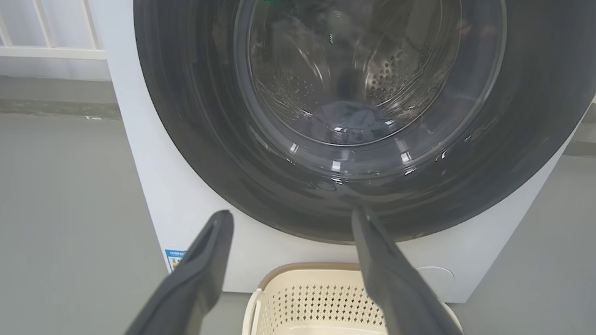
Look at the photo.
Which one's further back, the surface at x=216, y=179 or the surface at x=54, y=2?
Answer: The surface at x=54, y=2.
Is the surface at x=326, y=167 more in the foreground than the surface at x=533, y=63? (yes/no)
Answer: No.
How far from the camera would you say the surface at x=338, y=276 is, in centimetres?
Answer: Approximately 50.5 cm.
